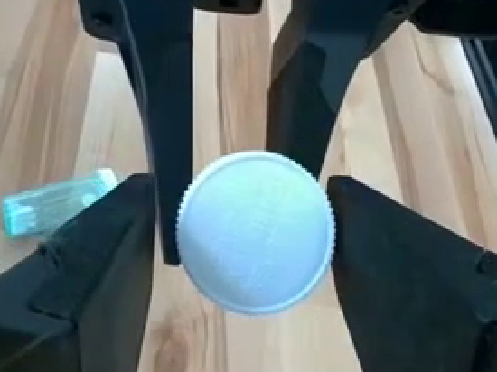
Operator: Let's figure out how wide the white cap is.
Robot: 2.5 centimeters
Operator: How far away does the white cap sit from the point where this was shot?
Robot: 9.3 centimeters
